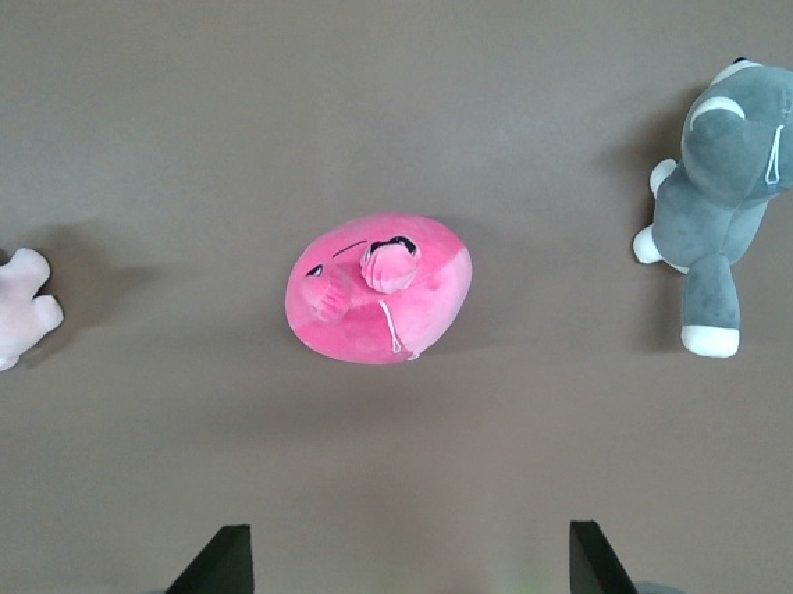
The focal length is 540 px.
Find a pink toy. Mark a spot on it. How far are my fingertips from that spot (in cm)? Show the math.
Where the fingertips would meet: at (411, 532), depth: about 16.4 cm
Pink toy: at (377, 288), depth: about 44.0 cm
Ahead = object depth - fingertip depth = 44.0 - 16.4 = 27.6 cm
Right of the fingertips: about -4.6 cm
Down from the fingertips: about -9.8 cm
Distance = sqrt(ahead^2 + right^2 + down^2) = sqrt(27.6^2 + (-4.6)^2 + (-9.8)^2) = 29.6 cm
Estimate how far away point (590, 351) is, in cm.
63.6
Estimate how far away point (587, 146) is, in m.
0.584
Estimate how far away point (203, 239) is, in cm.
61.1
